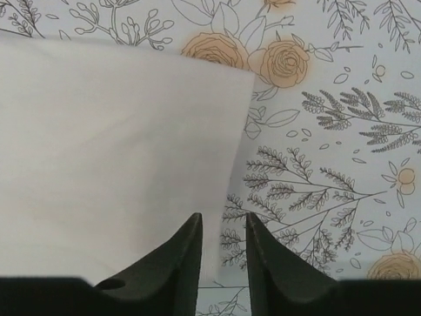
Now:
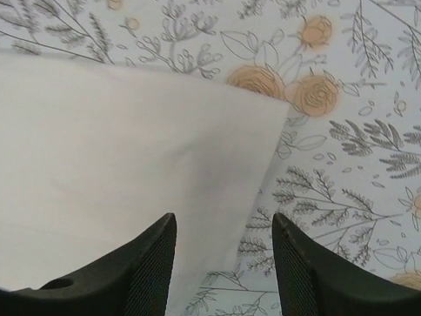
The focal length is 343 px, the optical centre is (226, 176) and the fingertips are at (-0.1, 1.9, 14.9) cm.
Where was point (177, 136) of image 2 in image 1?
[129, 121]
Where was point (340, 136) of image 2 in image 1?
[315, 108]
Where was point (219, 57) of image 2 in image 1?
[170, 23]
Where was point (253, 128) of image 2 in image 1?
[216, 105]
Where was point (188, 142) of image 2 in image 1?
[143, 127]
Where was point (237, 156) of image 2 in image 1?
[201, 139]
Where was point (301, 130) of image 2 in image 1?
[270, 104]
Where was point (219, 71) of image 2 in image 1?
[171, 41]
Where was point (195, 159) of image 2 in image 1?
[153, 147]
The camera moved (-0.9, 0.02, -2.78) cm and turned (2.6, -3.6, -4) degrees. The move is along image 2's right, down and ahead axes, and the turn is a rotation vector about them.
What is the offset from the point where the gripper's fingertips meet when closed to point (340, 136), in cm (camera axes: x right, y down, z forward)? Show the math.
Match in image 1: (315, 108)
Lens distortion: small
Corrected for the turn = (315, 108) rotated by (-2.6, 3.6, 4) degrees = (342, 130)
Parallax in y = 130 − 136 = -6 px, too small to triangulate
Estimated depth ≈ 22.6 cm
Right of the camera = (x − centre x) × depth / focal length = (340 − 226) × 22.6 / 343 = 7.5 cm
Down from the camera = (y − centre y) × depth / focal length = (136 − 176) × 22.6 / 343 = -2.6 cm
Offset = (right, down, depth) − fingertips = (7.5, -2.6, 22.6) − (-0.1, 1.9, 14.9) = (7.6, -4.5, 7.7) cm
If I closed now, would that point be between the fingertips? no
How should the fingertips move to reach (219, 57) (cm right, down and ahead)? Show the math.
Match in image 1: (170, 23)
Lens distortion: small
Corrected for the turn = (170, 23) rotated by (-2.6, 3.6, 4) degrees = (203, 40)
Parallax in y = 40 − 57 = -17 px
Pixels from centre = 40 − 176 = -136 px
Depth = (focal length × move down − pixels from centre × move ahead) / parallax = (343 × 0.02 − (-136) × (-2.78)) / (-17) = (6.86 − 378.08) / (-17) = -371.22 / (-17) = 21.8 cm
Right of the camera = (x − centre x) × depth / focal length = (219 − 226) × 21.8 / 343 = -0.4 cm
Down from the camera = (y − centre y) × depth / focal length = (57 − 176) × 21.8 / 343 = -7.6 cm
Offset = (right, down, depth) − fingertips = (-0.4, -7.6, 21.8) − (-0.1, 1.9, 14.9) = (-0.3, -9.5, 6.9) cm
If I closed now, would that point be between the fingertips? no
